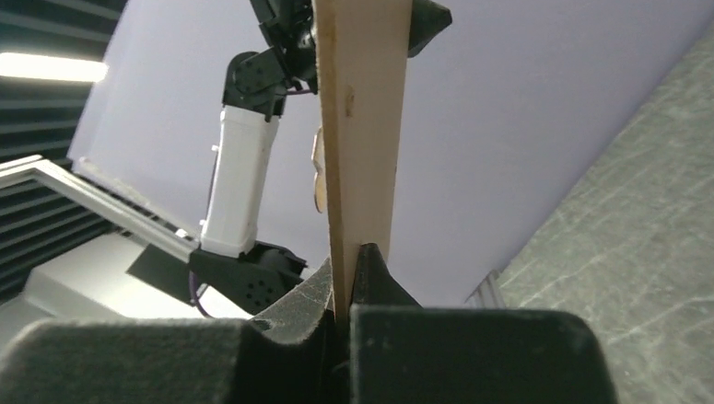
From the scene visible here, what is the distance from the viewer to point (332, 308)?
8.3 cm

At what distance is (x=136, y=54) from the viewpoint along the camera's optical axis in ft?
2.583

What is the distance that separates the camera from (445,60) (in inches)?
26.70

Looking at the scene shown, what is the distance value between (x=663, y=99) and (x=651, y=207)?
212 millimetres

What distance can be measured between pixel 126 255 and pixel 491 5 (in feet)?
11.881

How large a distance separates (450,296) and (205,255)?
0.537m

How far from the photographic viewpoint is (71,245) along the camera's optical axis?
3.289 metres

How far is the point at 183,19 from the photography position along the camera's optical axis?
74.7 cm

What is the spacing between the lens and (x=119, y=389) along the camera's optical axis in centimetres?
3.0

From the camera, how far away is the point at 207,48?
75.6cm

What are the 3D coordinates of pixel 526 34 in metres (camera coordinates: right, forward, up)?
(0.281, 0.647, 0.278)

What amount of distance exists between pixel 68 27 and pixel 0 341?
2.213 metres

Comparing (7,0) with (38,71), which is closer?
(7,0)

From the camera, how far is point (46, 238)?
9.901 feet

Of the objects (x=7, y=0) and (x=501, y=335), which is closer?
(x=501, y=335)

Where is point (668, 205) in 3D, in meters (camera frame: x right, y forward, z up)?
(0.387, 0.477, -0.005)

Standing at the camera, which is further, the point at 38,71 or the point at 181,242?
the point at 38,71

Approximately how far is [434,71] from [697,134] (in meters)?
0.388

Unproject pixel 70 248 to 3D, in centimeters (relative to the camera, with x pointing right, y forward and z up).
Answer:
(-232.0, 329.9, -38.1)

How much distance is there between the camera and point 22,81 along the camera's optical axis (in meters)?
2.244

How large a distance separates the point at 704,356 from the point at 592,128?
43.9 centimetres

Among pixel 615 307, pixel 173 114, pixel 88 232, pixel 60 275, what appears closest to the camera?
pixel 615 307

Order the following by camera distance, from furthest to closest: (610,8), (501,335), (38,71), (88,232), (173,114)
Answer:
(88,232) > (38,71) > (173,114) > (610,8) > (501,335)
